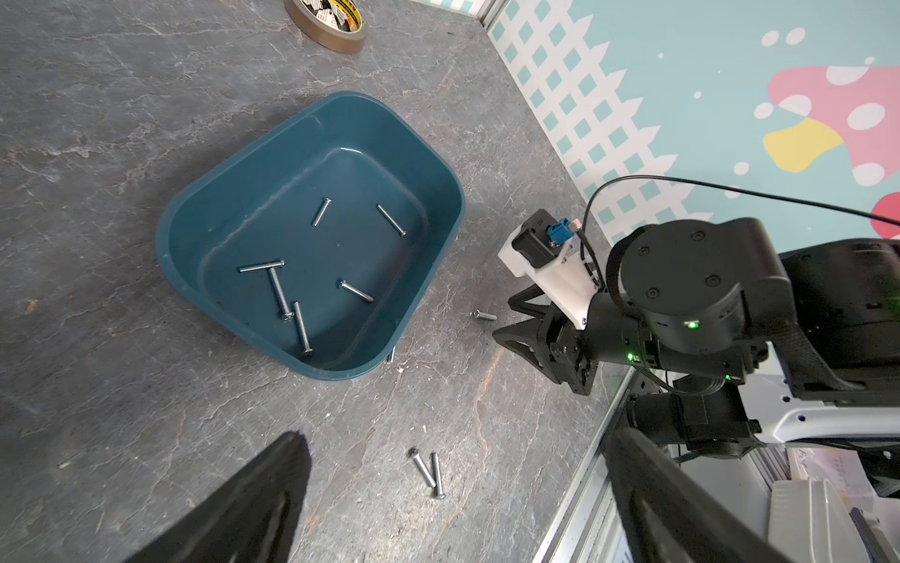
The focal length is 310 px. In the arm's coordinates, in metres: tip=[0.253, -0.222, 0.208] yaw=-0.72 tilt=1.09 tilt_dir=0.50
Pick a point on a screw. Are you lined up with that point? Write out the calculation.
Screw: pixel (342, 282)
Where the gripper would land if lowered straight down: (315, 458)
Error right in the picture: about -0.005 m, ignoring height (the point only appears right of the landing spot because of the viewpoint)
Error up in the picture: about 0.134 m
Picture right, in the arm's axes = (cos(yaw), sin(yaw)) = (cos(-0.72), sin(-0.72)) = (0.752, -0.659)
Picture up, in the arm's axes = (-sin(yaw), cos(yaw)) = (0.659, 0.752)
Move = error right * picture right + error up * picture up = -0.005 * (0.752, -0.659) + 0.134 * (0.659, 0.752) = (0.085, 0.104) m
Target = tip + move = (0.253, -0.222) + (0.085, 0.104) = (0.338, -0.118) m
Length of the move = sqrt(0.085^2 + 0.104^2) = 0.134 m
Lined up (within 0.02 m)? 0.134 >= 0.02, so no
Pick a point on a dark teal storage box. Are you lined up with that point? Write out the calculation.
Dark teal storage box: pixel (345, 151)
Where the gripper would land if lowered straight down: (315, 458)
Error right in the picture: about -0.029 m, ignoring height (the point only appears right of the landing spot because of the viewpoint)
Error up in the picture: about 0.277 m
Picture right, in the arm's axes = (cos(yaw), sin(yaw)) = (cos(-0.72), sin(-0.72)) = (0.752, -0.659)
Picture up, in the arm's axes = (-sin(yaw), cos(yaw)) = (0.659, 0.752)
Move = error right * picture right + error up * picture up = -0.029 * (0.752, -0.659) + 0.277 * (0.659, 0.752) = (0.161, 0.227) m
Target = tip + move = (0.253, -0.222) + (0.161, 0.227) = (0.414, 0.005) m
Length of the move = sqrt(0.161^2 + 0.227^2) = 0.278 m
Lined up (within 0.02 m)? 0.278 >= 0.02, so no
